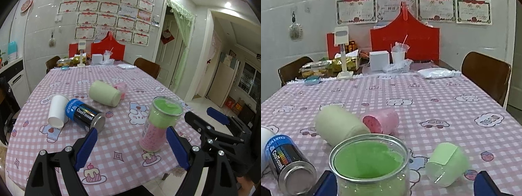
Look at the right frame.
Q: How wide is the small green cup near 446,164 where the fingers would close on it?
A: Best guess: 57 millimetres.
Q: Report the depth value at the small green cup near 446,164.
A: About 284 millimetres from the camera.
